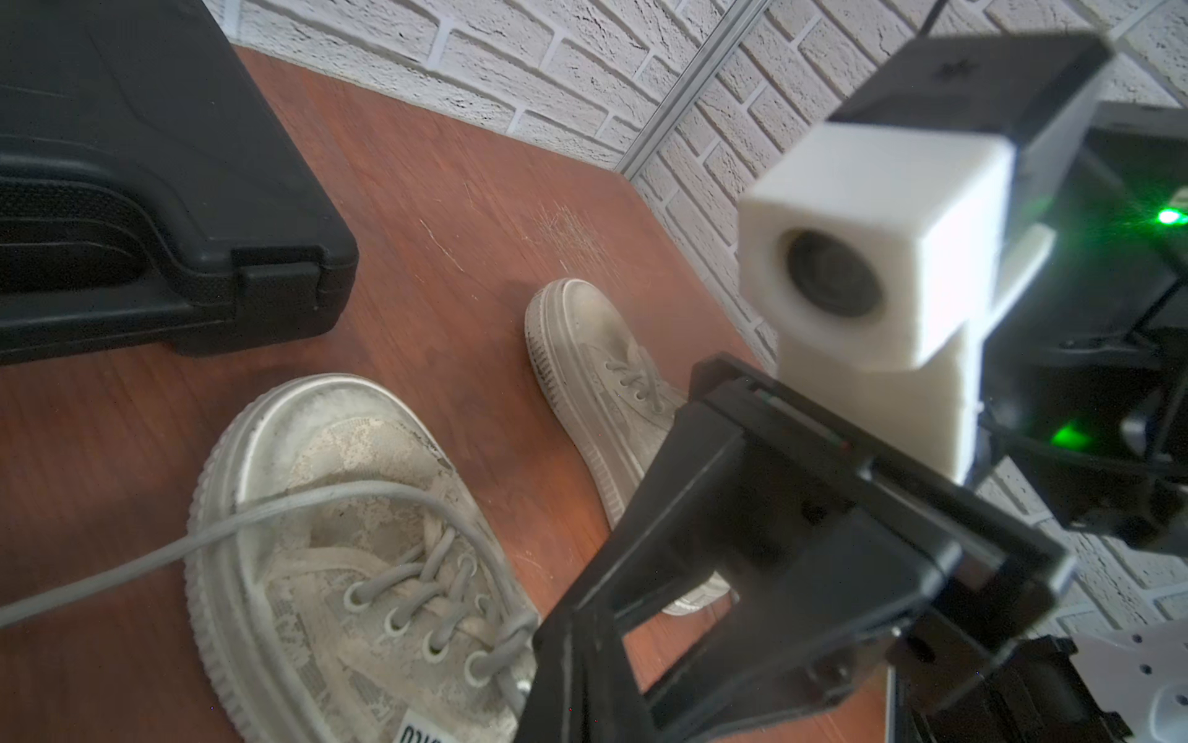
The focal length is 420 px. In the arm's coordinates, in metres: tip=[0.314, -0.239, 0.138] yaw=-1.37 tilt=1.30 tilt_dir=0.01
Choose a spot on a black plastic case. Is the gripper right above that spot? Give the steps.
Black plastic case: pixel (175, 230)
Spot straight below the gripper: (476, 671)
Gap right in the image ≈ -0.140 m
Gap up in the image ≈ 0.111 m
Image right, in the arm's axes = (cos(yaw), sin(yaw)) = (cos(-1.37), sin(-1.37)) = (0.199, -0.980)
Image up, in the arm's axes = (-sin(yaw), cos(yaw)) = (0.980, 0.199)
Move = gap right × image right + gap up × image up = -0.140 × (0.199, -0.980) + 0.111 × (0.980, 0.199) = (0.081, 0.159) m
New position = tip + move = (0.314, -0.239) + (0.081, 0.159) = (0.395, -0.080) m
Length of the move = √(0.081² + 0.159²) = 0.178 m
Lined up (within 0.02 m)? 0.178 ≥ 0.02, so no
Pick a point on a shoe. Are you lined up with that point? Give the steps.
Shoe: pixel (612, 400)
Spot straight below the gripper: (476, 671)
Gap right in the image ≈ 0.077 m
Gap up in the image ≈ 0.160 m
Image right, in the arm's axes = (cos(yaw), sin(yaw)) = (cos(-1.37), sin(-1.37)) = (0.199, -0.980)
Image up, in the arm's axes = (-sin(yaw), cos(yaw)) = (0.980, 0.199)
Move = gap right × image right + gap up × image up = 0.077 × (0.199, -0.980) + 0.160 × (0.980, 0.199) = (0.172, -0.044) m
New position = tip + move = (0.314, -0.239) + (0.172, -0.044) = (0.486, -0.283) m
Length of the move = √(0.172² + (-0.044)²) = 0.178 m
Lined up (within 0.02 m)? 0.178 ≥ 0.02, so no
